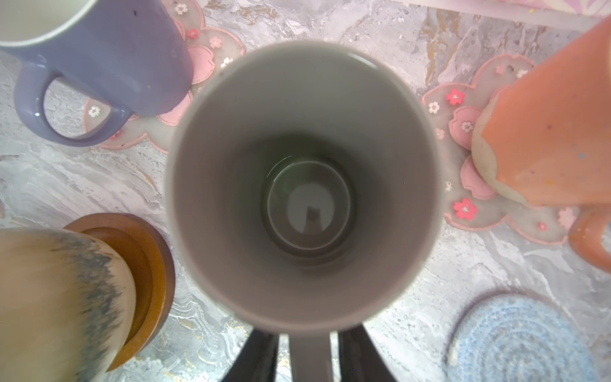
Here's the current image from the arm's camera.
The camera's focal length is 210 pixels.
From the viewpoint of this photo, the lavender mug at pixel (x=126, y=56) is 13 centimetres away.
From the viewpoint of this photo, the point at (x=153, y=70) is 15 centimetres away.
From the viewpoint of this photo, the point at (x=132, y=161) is 19 centimetres away.
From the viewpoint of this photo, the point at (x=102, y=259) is 13 centimetres away.
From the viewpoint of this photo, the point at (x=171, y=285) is 17 centimetres away.
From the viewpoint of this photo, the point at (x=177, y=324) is 17 centimetres away.
